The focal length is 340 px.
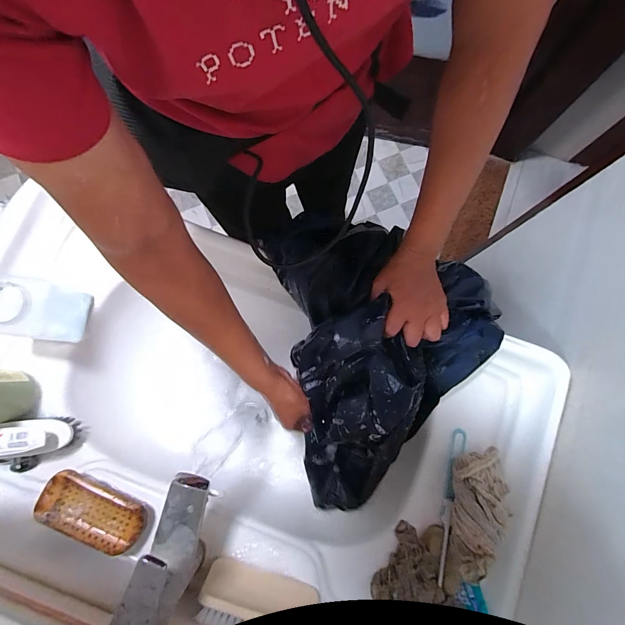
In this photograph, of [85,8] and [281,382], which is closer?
[85,8]

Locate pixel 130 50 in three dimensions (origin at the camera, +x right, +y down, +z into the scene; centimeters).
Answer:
(-10.3, -14.8, 19.3)

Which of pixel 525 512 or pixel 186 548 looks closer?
pixel 186 548

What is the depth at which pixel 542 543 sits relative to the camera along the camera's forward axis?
41.9cm

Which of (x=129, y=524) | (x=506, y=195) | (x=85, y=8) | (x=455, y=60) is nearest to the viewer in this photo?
(x=85, y=8)

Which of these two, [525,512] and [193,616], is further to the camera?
[525,512]

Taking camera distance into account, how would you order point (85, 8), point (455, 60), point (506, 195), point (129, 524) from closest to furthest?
point (85, 8) < point (455, 60) < point (129, 524) < point (506, 195)

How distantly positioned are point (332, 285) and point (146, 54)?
30.7cm

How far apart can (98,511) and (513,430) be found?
0.556 meters

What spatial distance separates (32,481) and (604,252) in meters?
0.862

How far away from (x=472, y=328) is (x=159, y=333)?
1.632 feet

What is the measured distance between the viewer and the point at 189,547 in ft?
1.153

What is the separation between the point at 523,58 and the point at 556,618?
557mm

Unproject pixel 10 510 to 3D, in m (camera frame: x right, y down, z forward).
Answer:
(-0.375, 0.246, 0.424)

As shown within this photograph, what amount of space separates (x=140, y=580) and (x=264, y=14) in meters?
0.425

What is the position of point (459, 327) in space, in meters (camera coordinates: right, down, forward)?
(0.198, 0.020, 0.461)

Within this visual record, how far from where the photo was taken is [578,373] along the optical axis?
1.545 ft

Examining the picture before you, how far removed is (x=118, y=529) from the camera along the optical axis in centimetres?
41.9

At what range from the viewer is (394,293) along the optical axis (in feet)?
1.394

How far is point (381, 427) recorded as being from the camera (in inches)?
16.21

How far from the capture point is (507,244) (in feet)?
2.527

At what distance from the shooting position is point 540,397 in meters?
0.480

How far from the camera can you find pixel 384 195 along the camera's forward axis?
142.3 centimetres
